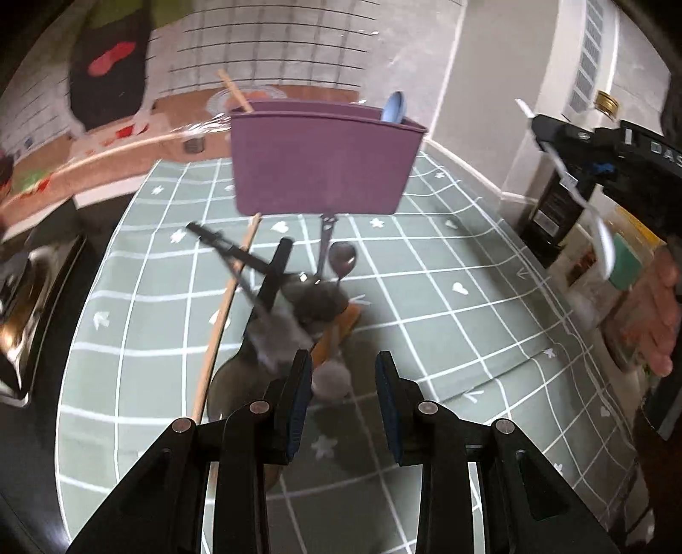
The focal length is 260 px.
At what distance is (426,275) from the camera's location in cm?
22.3

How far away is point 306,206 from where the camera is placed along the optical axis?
0.815 feet

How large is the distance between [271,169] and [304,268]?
0.10 metres

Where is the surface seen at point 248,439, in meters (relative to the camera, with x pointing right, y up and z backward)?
(-0.026, -0.042, -0.061)

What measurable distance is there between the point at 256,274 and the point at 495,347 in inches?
7.69

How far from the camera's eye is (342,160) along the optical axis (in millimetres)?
217

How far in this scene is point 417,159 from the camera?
1.264 feet

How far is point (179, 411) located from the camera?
11.5cm

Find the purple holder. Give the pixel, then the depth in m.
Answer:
(324, 166), 0.220 m

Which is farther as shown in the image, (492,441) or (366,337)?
(366,337)

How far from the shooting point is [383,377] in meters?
0.10

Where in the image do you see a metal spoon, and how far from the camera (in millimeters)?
(343, 258), 217 millimeters

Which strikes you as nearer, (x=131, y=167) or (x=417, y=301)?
(x=417, y=301)

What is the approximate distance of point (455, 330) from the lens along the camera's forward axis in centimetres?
18.6

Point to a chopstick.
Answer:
(222, 315)

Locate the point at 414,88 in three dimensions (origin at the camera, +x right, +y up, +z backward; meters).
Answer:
(0.118, 0.323, -0.323)

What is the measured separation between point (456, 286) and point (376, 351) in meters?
0.11

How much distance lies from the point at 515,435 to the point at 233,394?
13.4 centimetres

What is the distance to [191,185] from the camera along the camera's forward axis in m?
0.27

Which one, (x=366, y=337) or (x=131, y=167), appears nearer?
(x=366, y=337)

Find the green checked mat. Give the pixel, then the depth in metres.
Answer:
[448, 273], 0.230 metres
